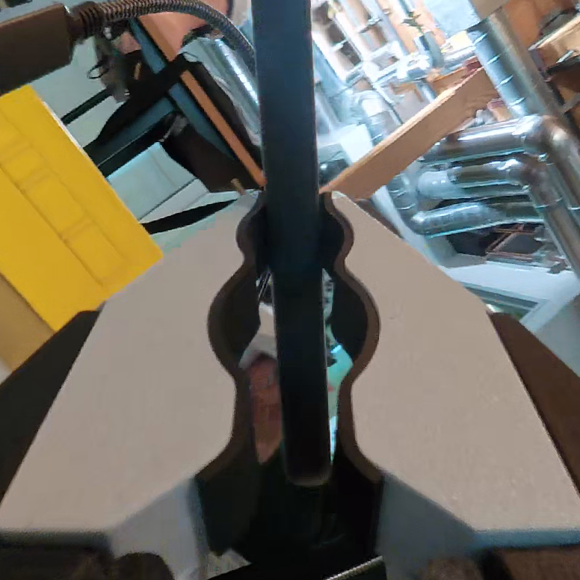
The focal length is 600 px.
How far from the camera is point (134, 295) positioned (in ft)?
0.324

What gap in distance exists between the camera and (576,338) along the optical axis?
11.177 ft

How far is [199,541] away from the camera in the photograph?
0.073 metres

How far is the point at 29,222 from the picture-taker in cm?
44.4

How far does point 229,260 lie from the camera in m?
0.106

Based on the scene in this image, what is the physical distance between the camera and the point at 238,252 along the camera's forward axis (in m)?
0.108

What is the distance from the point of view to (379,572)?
0.428 m

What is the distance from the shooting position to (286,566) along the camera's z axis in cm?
47.3
